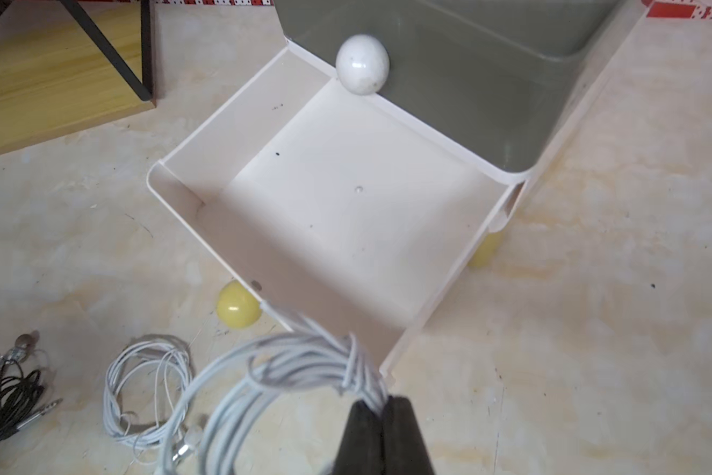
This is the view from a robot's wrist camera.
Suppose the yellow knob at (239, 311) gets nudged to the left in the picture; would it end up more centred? no
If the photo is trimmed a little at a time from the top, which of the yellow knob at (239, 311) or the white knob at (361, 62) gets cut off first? the white knob
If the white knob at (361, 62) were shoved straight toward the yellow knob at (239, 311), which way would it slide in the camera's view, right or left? left
